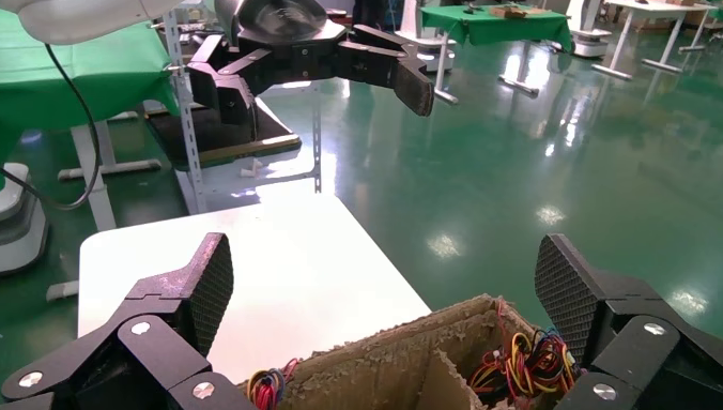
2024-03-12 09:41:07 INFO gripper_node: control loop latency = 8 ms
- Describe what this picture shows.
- A robot gripper's black jaws frame a worn cardboard container of colourful wires beside a white table, with another robot arm and green-covered tables on a shiny green floor behind.
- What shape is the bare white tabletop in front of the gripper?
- It is a flat rectangle with rounded corners.
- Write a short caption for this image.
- Robot gripper above a box of tangled wires
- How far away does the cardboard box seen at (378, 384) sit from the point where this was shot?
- 44.9 centimetres.
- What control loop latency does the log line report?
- The log line reports a control loop latency of 8 ms.
